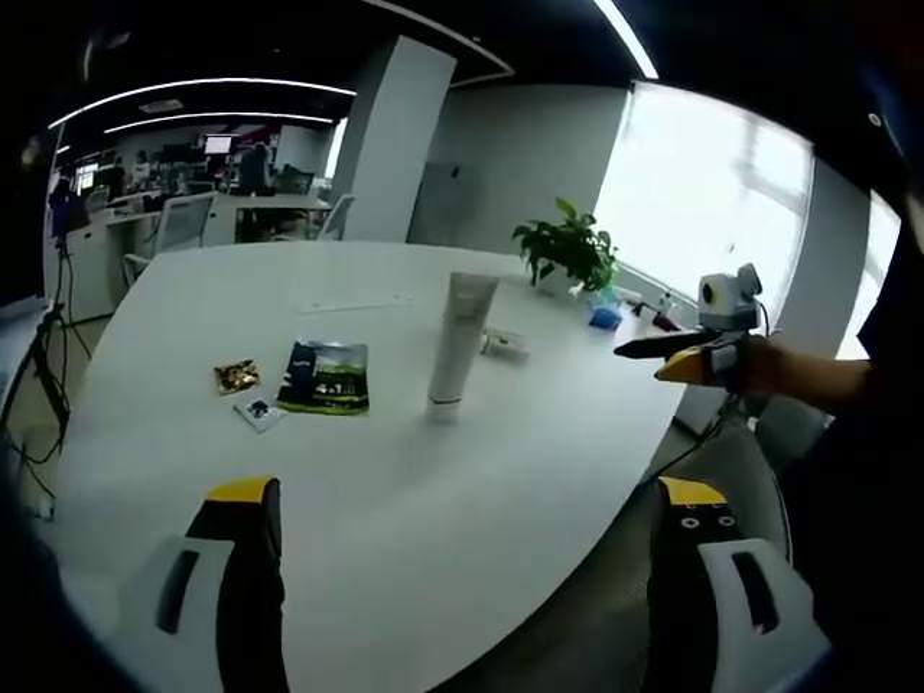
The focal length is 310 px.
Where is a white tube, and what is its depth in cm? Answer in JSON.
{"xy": [469, 296], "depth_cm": 30.2}
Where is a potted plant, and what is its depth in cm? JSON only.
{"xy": [569, 253], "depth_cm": 99.2}
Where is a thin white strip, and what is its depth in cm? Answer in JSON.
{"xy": [283, 116], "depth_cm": 377.9}
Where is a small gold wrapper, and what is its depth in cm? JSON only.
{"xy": [238, 376], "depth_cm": 32.2}
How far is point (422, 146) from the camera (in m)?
2.656
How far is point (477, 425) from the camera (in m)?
0.387
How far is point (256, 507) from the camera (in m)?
0.069
